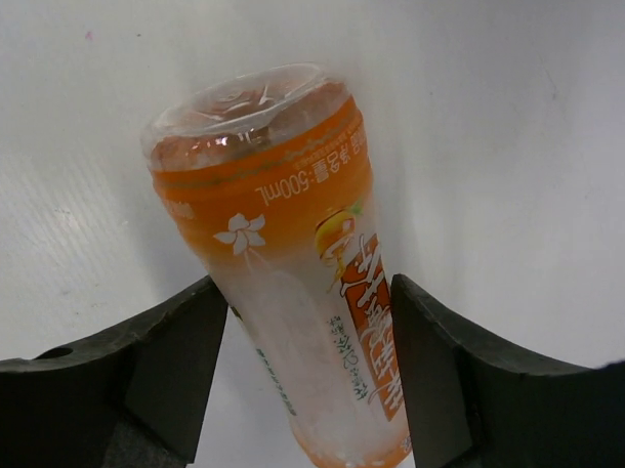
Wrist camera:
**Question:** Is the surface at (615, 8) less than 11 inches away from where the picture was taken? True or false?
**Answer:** True.

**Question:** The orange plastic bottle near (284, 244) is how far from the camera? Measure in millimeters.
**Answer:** 104 millimeters.

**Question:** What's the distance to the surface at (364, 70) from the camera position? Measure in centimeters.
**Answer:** 14.8 centimeters.

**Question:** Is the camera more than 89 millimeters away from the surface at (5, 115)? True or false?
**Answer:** True.

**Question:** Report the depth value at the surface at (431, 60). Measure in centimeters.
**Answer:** 15.0 centimeters.

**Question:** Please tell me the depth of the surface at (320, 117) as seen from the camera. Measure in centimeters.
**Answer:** 9.6 centimeters.

